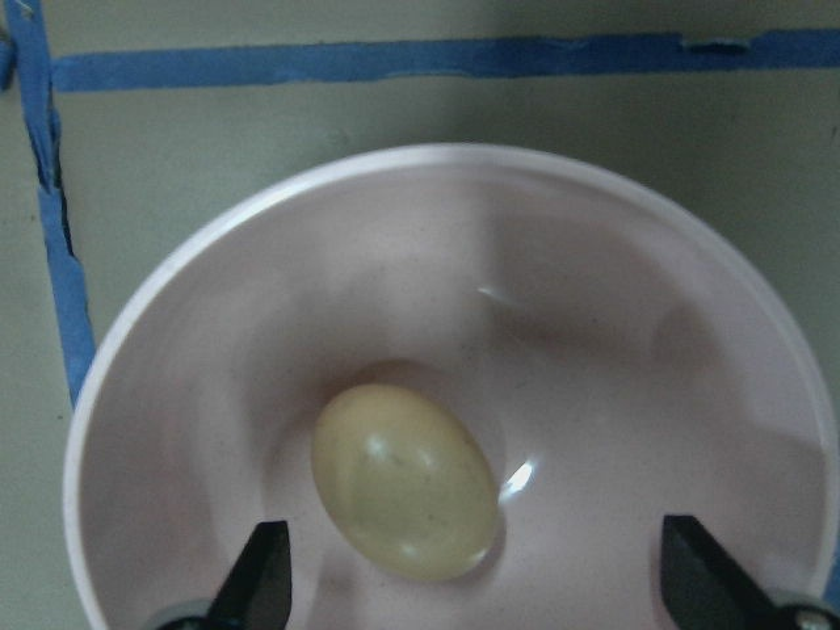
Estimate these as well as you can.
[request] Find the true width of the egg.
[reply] 57 mm
